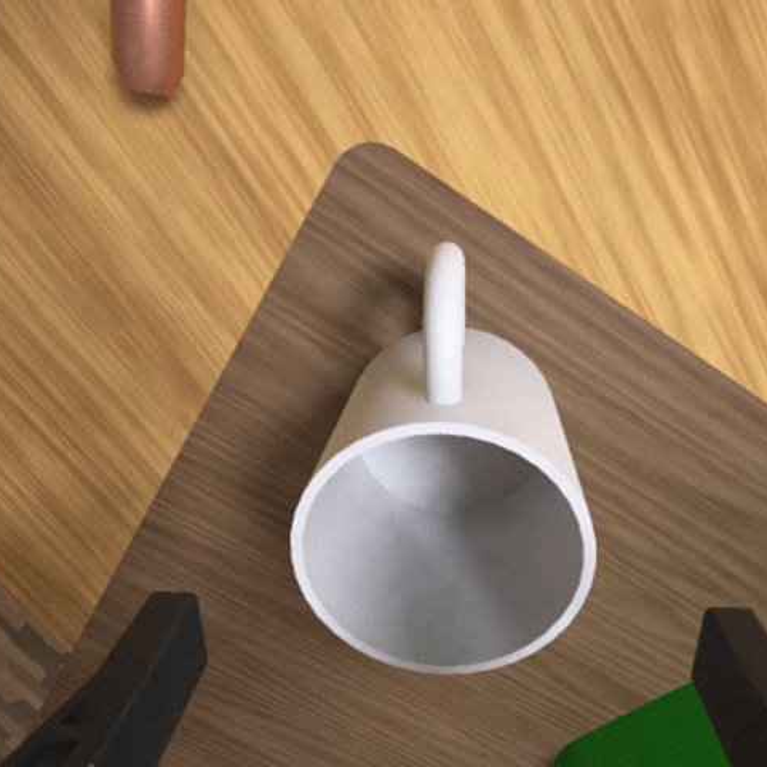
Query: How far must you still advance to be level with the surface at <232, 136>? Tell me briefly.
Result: About 4.9 in.
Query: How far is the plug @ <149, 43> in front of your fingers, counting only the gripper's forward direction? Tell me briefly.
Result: 4.2 in.
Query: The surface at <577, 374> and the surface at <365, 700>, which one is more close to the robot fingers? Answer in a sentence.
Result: The surface at <577, 374> is the closer one.
